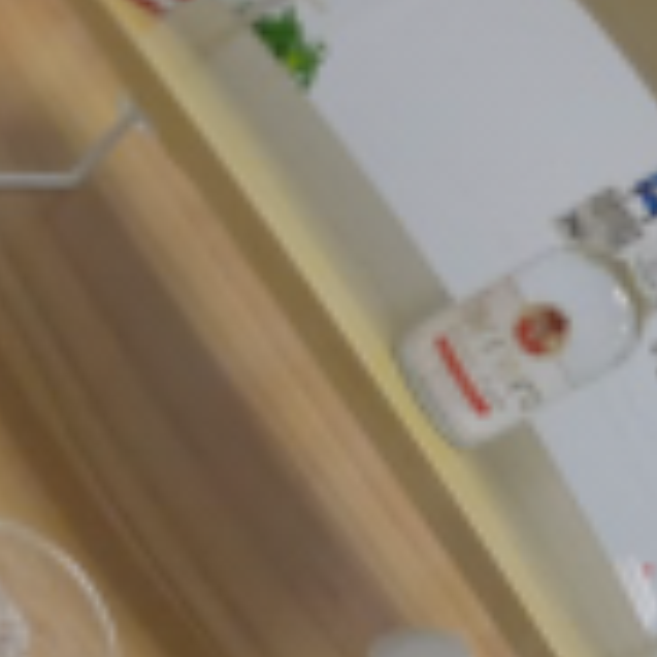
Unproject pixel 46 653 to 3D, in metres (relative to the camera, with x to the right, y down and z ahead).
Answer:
(-0.079, 0.080, 0.141)

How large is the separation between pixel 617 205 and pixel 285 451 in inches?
67.36

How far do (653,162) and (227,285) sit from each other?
170.5cm

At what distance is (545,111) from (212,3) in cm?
175.6

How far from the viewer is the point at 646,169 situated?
1.76 metres

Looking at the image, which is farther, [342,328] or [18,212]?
[18,212]

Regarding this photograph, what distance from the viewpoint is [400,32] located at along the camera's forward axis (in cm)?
194.2

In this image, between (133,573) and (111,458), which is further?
(111,458)

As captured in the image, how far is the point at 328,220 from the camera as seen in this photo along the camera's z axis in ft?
0.69

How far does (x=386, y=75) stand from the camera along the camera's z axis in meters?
1.98

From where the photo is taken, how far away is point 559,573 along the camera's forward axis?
0.658ft

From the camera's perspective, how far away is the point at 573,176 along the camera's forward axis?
183.6 cm

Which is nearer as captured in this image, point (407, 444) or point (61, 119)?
point (407, 444)

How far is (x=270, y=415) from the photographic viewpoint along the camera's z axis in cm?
45.2

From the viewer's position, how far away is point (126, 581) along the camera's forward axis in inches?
9.85

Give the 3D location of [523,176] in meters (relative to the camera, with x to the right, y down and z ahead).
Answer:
(0.582, -0.502, 1.884)

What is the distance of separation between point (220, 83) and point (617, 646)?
276 mm

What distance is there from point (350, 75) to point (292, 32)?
723mm

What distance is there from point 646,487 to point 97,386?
6.531ft

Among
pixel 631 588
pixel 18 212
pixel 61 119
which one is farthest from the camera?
pixel 631 588

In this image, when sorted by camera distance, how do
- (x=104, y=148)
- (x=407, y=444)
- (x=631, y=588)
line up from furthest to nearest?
(x=631, y=588), (x=104, y=148), (x=407, y=444)

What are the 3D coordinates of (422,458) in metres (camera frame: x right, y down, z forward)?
(0.023, 0.032, 0.154)

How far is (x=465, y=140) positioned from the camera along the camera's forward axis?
192.5cm
